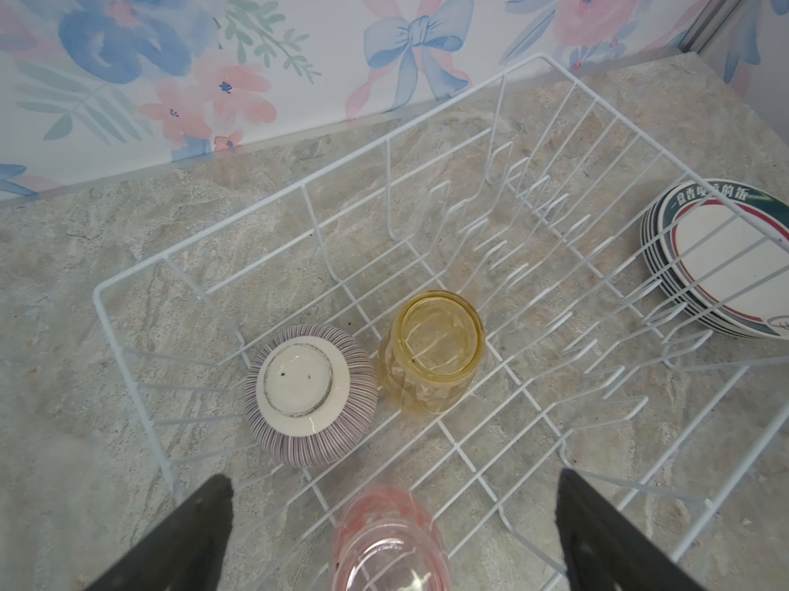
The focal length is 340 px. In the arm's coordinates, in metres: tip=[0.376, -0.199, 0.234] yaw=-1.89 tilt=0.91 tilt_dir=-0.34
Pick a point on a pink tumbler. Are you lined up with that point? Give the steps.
Pink tumbler: pixel (390, 546)
Spot straight below the gripper: (378, 478)
Offset right in the image: about 0.006 m
Offset up in the image: about -0.030 m
Image right, in the arm's axes = (cos(yaw), sin(yaw)) = (cos(-1.89), sin(-1.89)) = (-0.314, -0.949)
Image up, in the arm's axes = (-sin(yaw), cos(yaw)) = (0.949, -0.314)
Move = offset right * image right + offset up * image up = 0.006 * (-0.314, -0.949) + (-0.030) * (0.949, -0.314) = (-0.030, 0.004) m
Target = tip + move = (0.376, -0.199) + (-0.030, 0.004) = (0.346, -0.195) m
Distance to move = sqrt((-0.030)^2 + 0.004^2) = 0.030 m
Lined up (within 0.02 m)? 0.030 >= 0.02, so no
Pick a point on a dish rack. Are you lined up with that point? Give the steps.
Dish rack: pixel (497, 200)
Spot straight below the gripper: (378, 478)
Offset right in the image: about 0.144 m
Offset up in the image: about 0.282 m
Image right, in the arm's axes = (cos(yaw), sin(yaw)) = (cos(-1.89), sin(-1.89)) = (-0.314, -0.949)
Image up, in the arm's axes = (-sin(yaw), cos(yaw)) = (0.949, -0.314)
Move = offset right * image right + offset up * image up = 0.144 * (-0.314, -0.949) + 0.282 * (0.949, -0.314) = (0.222, -0.225) m
Target = tip + move = (0.376, -0.199) + (0.222, -0.225) = (0.598, -0.424) m
Distance to move = sqrt(0.222^2 + (-0.225)^2) = 0.316 m
Lined up (within 0.02 m)? 0.316 >= 0.02, so no
